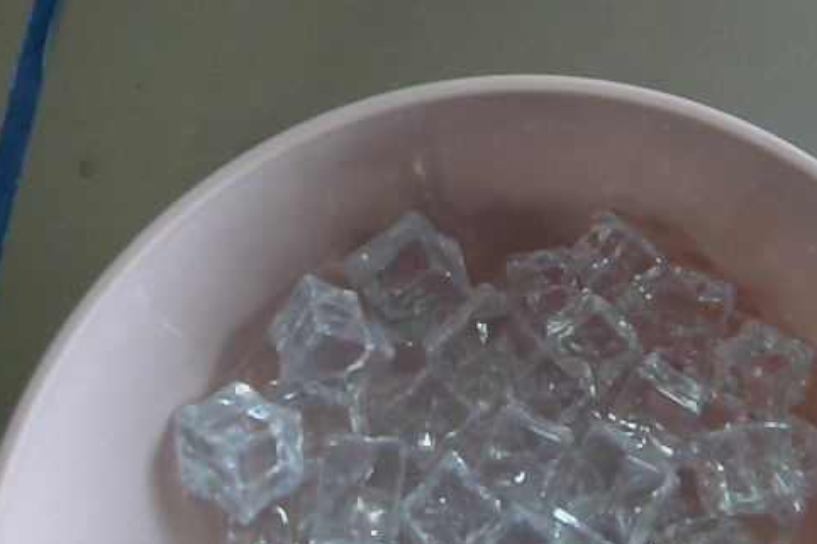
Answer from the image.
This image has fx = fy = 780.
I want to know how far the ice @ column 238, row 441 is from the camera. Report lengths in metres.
0.192 m
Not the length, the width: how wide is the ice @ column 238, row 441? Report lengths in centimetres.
3.4 cm
